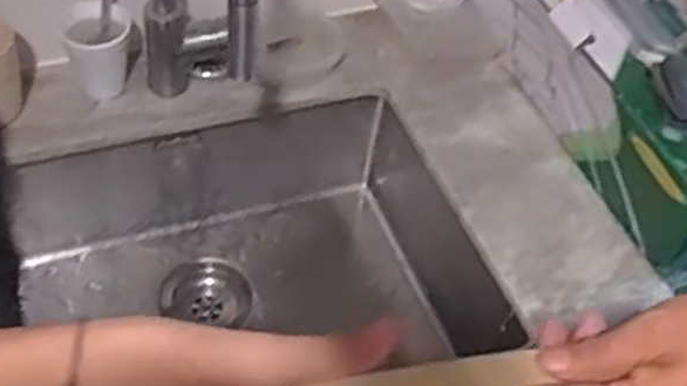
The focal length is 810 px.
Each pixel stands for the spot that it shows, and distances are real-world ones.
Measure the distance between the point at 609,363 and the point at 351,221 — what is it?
0.693 m

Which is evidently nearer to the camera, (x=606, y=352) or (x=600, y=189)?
(x=606, y=352)

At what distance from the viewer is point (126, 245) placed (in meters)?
1.040

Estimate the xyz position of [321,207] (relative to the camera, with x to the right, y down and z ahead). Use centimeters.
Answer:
(-3.2, 1.9, 112.1)

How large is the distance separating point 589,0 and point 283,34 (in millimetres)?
332

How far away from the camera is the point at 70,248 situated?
3.326 ft

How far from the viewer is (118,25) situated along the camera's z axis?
864mm

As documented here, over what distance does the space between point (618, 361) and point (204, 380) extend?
0.208 meters

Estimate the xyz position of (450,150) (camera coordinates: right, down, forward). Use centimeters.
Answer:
(11.7, -4.7, 92.0)

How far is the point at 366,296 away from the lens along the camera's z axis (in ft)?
3.399

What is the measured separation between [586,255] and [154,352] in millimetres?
568

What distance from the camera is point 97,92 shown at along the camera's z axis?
0.903 m

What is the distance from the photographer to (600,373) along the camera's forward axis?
0.428 m

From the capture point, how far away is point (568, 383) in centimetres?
42.9

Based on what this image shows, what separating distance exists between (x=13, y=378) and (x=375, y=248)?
72.8 cm

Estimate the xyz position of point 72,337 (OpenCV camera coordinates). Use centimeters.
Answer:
(-13.3, 7.1, 38.9)

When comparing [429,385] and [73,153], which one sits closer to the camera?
[429,385]

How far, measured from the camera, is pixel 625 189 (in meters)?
0.858

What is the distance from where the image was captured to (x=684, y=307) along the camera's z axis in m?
0.425

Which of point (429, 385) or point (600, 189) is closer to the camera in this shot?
point (429, 385)

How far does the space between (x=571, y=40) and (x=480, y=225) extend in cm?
20.7
